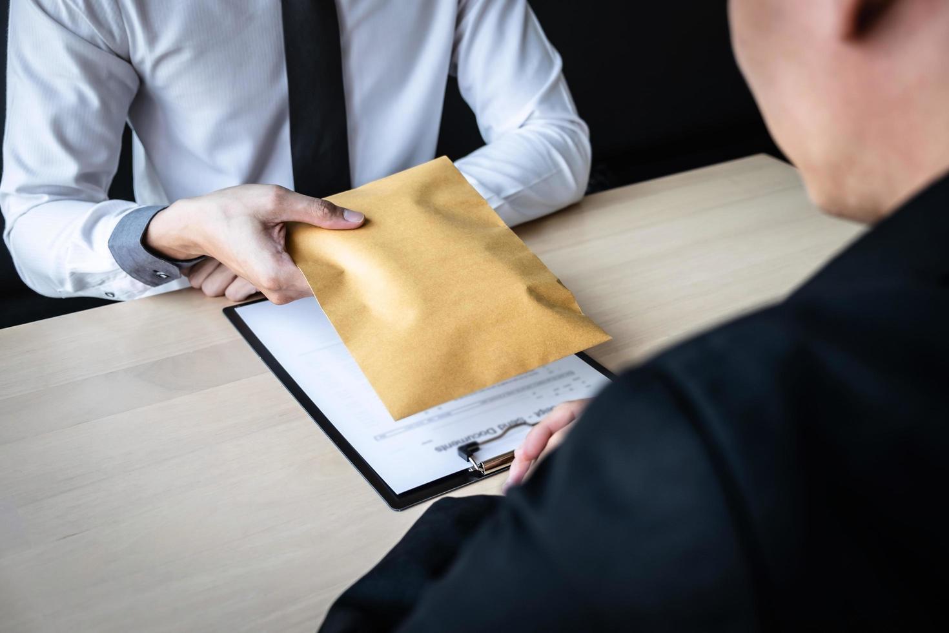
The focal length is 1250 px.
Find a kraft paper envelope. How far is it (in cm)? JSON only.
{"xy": [438, 291], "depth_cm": 104.6}
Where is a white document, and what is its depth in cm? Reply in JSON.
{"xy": [417, 432], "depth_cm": 102.2}
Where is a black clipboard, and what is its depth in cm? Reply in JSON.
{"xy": [346, 446], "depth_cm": 99.8}
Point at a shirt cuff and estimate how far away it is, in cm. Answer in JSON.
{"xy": [141, 252], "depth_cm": 121.9}
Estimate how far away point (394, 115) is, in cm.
155.5
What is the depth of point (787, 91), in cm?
69.1
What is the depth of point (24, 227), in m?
1.290
